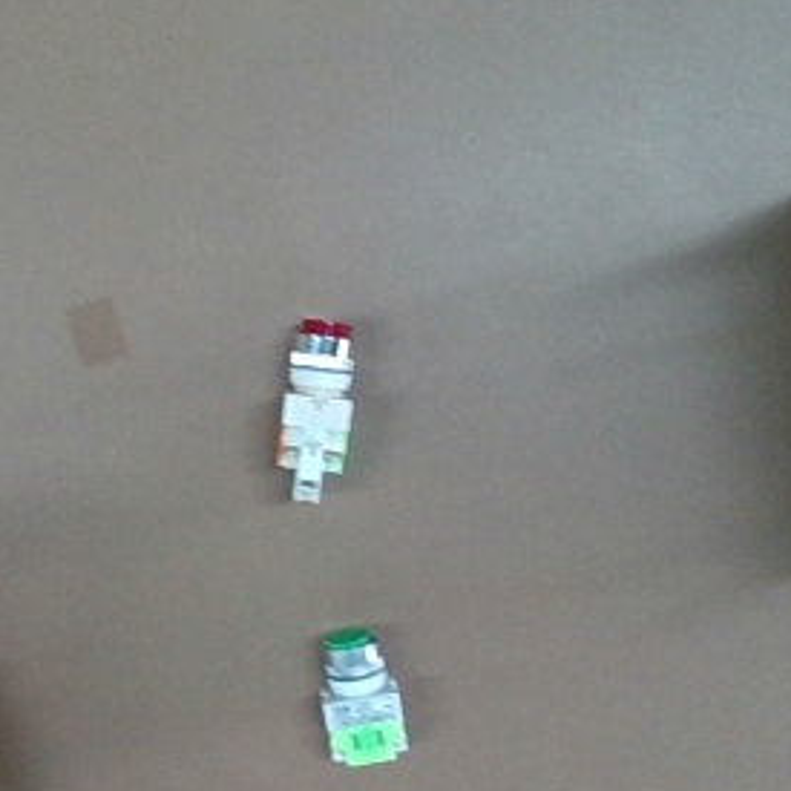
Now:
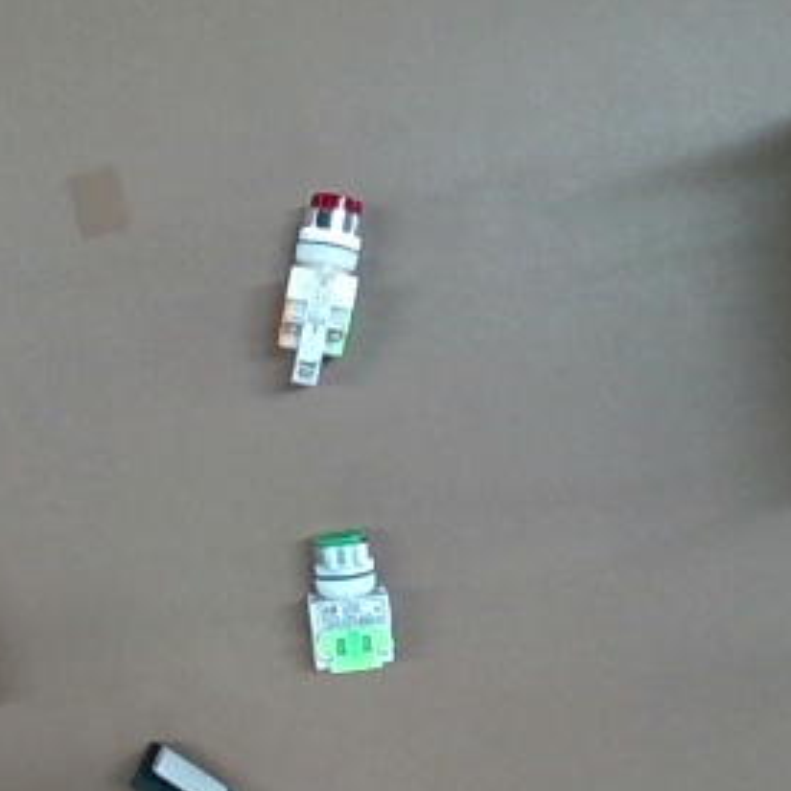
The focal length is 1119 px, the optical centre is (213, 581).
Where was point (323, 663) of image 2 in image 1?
[340, 755]
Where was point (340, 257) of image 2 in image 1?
[333, 380]
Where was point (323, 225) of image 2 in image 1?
[314, 351]
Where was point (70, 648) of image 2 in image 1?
[100, 749]
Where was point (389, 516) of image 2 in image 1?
[395, 611]
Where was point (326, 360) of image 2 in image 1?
[325, 477]
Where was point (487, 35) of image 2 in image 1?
[465, 148]
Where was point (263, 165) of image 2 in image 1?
[253, 287]
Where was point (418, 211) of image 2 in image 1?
[407, 322]
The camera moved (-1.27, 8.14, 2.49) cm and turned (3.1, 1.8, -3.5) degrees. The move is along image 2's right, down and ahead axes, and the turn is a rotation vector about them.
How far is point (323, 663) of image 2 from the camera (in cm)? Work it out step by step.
In image 1: (340, 755)
Lens distortion: small
Corrected for the turn = (340, 755) rotated by (-3.1, -1.8, 3.5) degrees = (293, 823)
Disparity in y = 823 - 663 = 160 px
Pixels from centre = 823 - 581 = 242 px
Depth = (focal length × move down - pixels from centre × move ahead) / disparity = (1119 × 8.14 - 242 × 2.49) / 160 = (9108.66 - 602.58) / 160 = 8506.08 / 160 = 53.2 cm
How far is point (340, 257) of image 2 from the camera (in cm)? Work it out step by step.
In image 1: (333, 380)
Lens distortion: small
Corrected for the turn = (333, 380) rotated by (-3.1, -1.8, 3.5) degrees = (307, 449)
Disparity in y = 449 - 257 = 192 px
Pixels from centre = 449 - 581 = -132 px
Depth = (focal length × move down - pixels from centre × move ahead) / disparity = (1119 × 8.14 - (-132) × 2.49) / 192 = (9108.66 - (-328.68)) / 192 = 9437.34 / 192 = 49.2 cm
